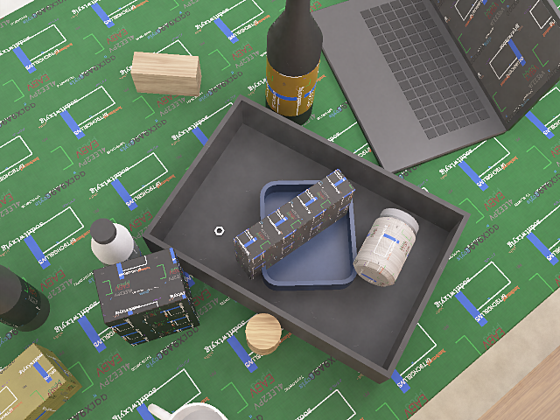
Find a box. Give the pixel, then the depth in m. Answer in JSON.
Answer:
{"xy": [293, 224], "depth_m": 0.833}

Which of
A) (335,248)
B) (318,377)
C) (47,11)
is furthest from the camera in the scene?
(47,11)

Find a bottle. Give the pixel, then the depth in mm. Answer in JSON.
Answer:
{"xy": [112, 242], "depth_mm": 777}

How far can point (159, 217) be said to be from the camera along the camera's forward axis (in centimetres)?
86.3

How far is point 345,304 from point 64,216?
17.28 inches

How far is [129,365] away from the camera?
0.86 metres

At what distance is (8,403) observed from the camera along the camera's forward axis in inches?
30.24

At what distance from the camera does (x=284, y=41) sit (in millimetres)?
812

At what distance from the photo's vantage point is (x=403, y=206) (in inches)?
37.54

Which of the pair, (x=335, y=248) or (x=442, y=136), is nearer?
(x=335, y=248)

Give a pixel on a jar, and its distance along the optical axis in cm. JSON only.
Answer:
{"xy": [386, 247], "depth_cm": 84.6}

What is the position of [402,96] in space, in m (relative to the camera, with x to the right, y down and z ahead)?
(0.201, -0.185, 1.017)

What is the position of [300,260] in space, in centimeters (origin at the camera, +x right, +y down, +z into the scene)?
(3.0, 7.4, 92.0)

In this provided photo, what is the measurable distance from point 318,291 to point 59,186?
42.5 centimetres

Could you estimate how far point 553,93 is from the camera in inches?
41.05

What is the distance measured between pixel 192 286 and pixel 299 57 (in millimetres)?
358

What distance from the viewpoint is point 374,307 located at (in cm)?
90.1

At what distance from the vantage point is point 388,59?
3.415 ft

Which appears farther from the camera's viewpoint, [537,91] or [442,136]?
[442,136]

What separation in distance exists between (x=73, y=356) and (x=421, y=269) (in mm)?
513
